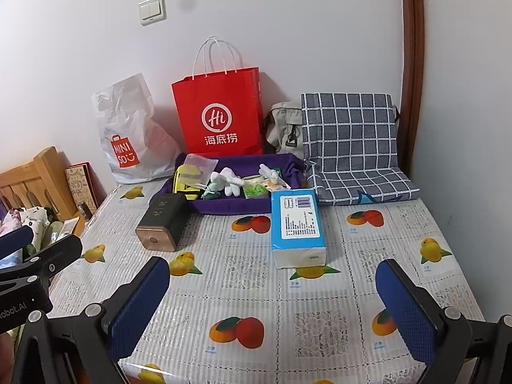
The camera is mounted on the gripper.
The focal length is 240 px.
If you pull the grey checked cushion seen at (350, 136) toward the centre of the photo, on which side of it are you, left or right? left
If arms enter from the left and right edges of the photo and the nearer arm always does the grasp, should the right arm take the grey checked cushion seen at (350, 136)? yes
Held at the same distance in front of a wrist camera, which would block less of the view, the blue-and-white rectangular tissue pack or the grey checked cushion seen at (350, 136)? the blue-and-white rectangular tissue pack
